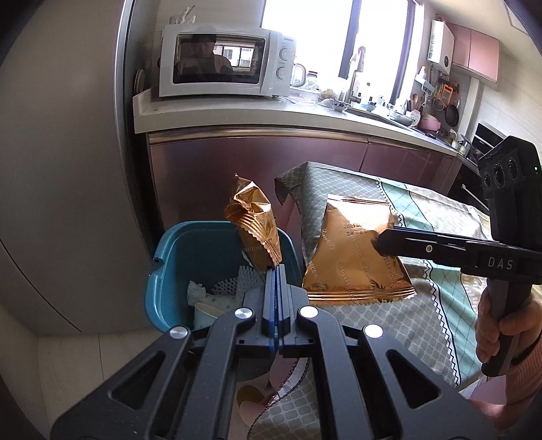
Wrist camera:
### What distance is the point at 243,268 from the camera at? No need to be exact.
350 mm

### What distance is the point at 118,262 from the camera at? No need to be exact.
435 mm

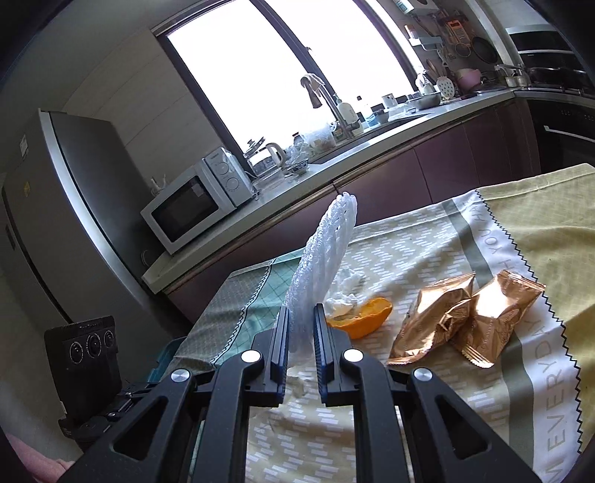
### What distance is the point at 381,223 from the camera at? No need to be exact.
387 mm

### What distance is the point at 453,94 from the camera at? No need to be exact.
958 mm

